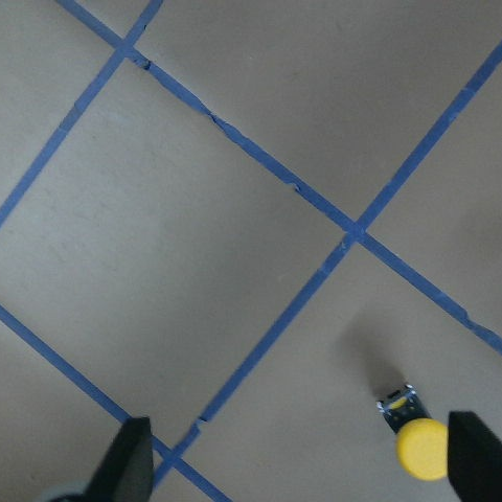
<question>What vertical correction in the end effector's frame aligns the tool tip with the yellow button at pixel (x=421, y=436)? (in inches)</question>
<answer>Go 3.3 inches down.</answer>
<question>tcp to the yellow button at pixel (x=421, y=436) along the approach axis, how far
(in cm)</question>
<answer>Around 15.4 centimeters to go.</answer>
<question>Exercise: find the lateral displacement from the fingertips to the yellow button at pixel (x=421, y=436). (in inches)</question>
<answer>My estimate is 3.7 inches right.</answer>
